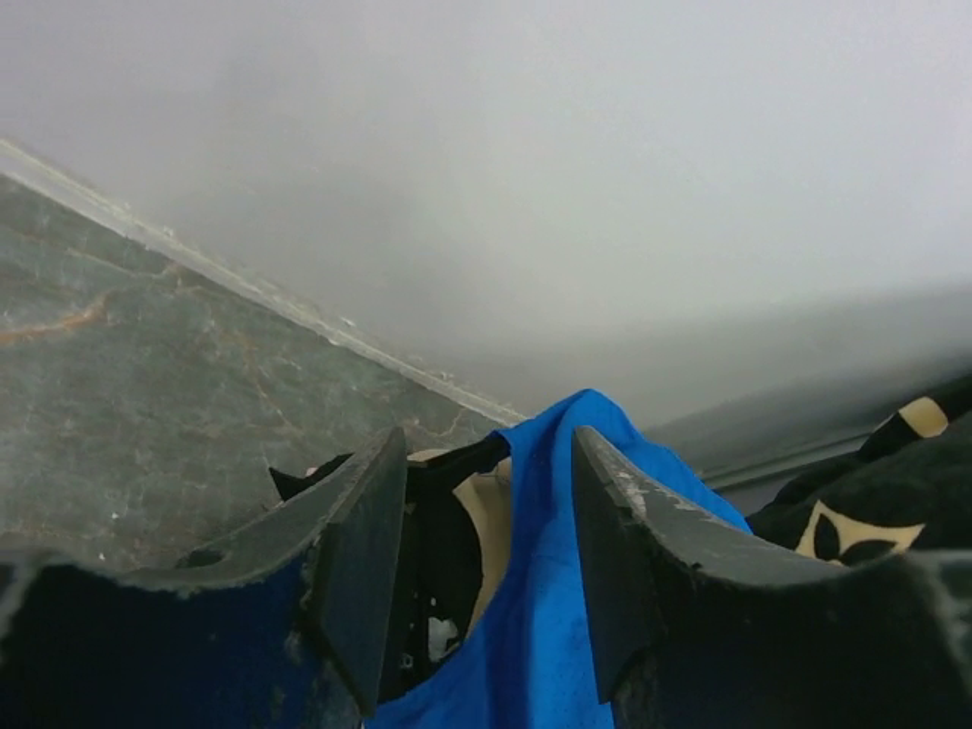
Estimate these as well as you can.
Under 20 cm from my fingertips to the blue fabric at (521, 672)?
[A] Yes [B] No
A
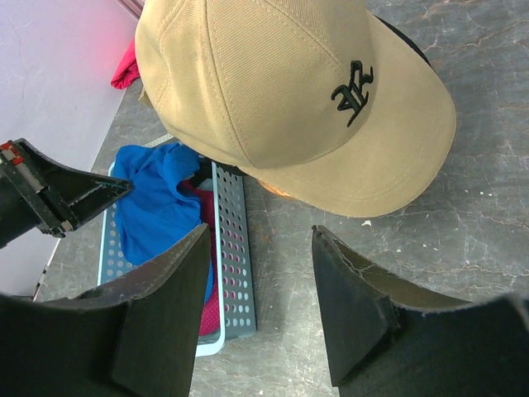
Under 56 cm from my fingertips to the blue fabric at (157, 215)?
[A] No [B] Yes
B
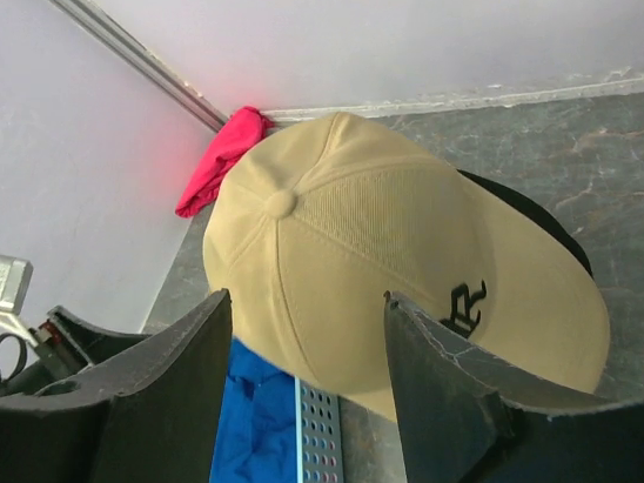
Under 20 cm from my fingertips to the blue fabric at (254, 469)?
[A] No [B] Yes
A
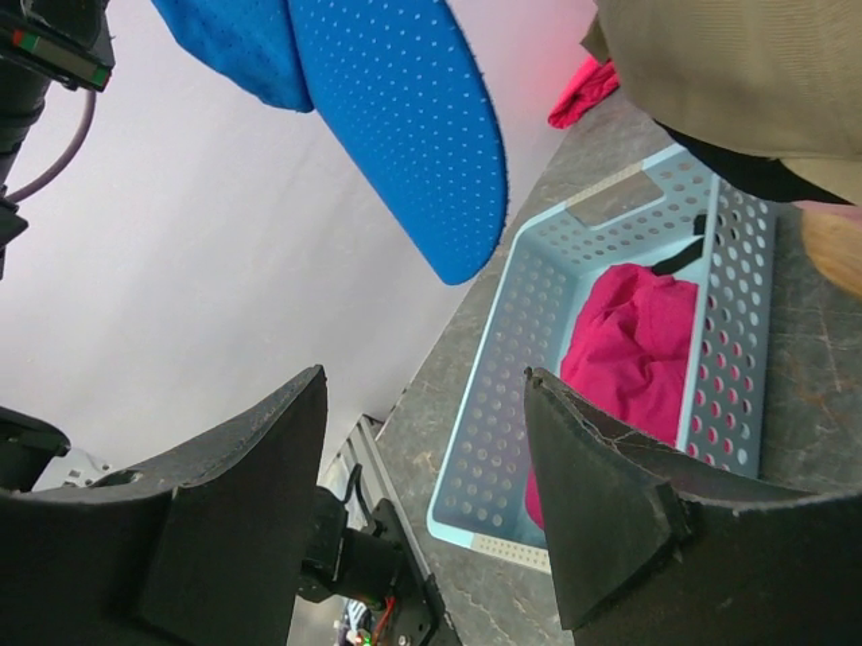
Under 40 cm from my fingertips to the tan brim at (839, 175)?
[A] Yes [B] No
A
